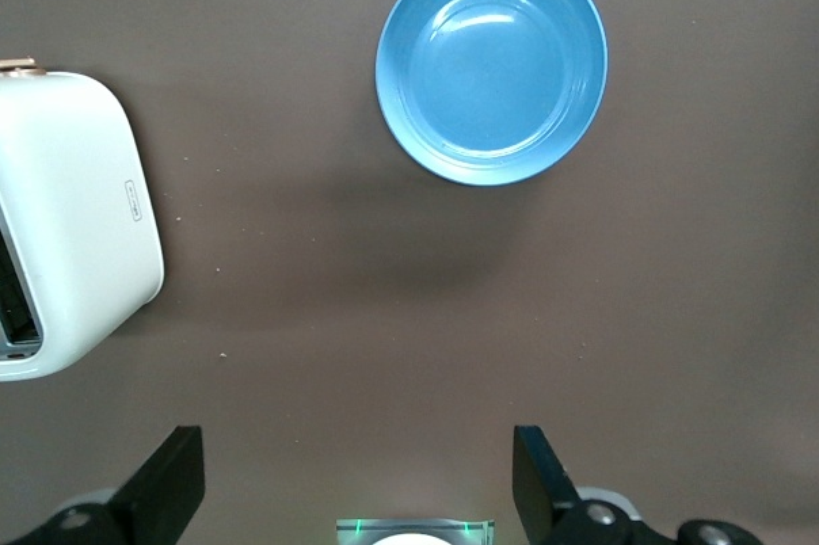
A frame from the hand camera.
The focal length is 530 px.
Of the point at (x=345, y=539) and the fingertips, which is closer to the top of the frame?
the fingertips
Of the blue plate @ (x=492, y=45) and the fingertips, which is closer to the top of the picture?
the blue plate @ (x=492, y=45)
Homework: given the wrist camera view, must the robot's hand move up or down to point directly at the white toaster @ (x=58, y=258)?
up
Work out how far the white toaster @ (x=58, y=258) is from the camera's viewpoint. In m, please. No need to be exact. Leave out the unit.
0.38
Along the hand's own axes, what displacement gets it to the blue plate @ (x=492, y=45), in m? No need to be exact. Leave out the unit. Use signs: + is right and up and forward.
[+0.10, +0.20, +0.32]
